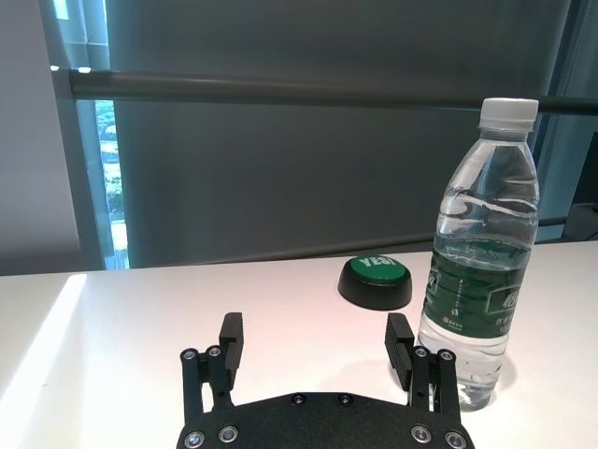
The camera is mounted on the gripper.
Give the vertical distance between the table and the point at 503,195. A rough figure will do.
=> Approximately 17 cm.
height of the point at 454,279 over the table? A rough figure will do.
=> Approximately 11 cm.
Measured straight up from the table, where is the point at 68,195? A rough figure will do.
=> Approximately 9 cm.
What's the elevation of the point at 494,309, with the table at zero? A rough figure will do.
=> Approximately 9 cm.
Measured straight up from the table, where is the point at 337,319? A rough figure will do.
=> Approximately 0 cm.
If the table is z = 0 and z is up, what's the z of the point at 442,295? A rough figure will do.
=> Approximately 9 cm.
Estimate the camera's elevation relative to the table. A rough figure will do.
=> Approximately 22 cm.
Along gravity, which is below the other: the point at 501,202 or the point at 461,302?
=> The point at 461,302.
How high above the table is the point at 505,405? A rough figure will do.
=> Approximately 0 cm.
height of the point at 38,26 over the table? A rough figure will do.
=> Approximately 28 cm.
